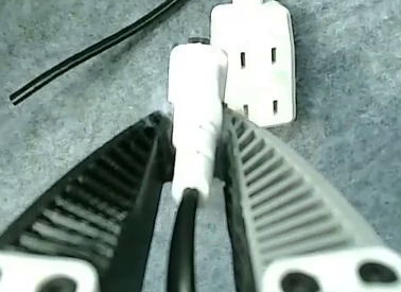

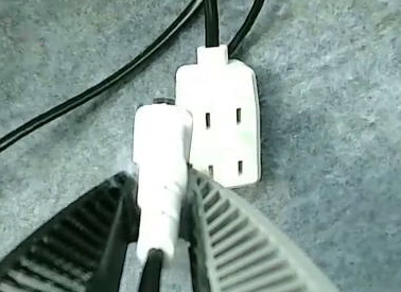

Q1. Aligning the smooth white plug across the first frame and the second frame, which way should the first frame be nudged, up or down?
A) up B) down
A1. B

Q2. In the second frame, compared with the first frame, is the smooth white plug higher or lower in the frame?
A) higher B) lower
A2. B

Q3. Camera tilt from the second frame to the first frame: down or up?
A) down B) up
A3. A

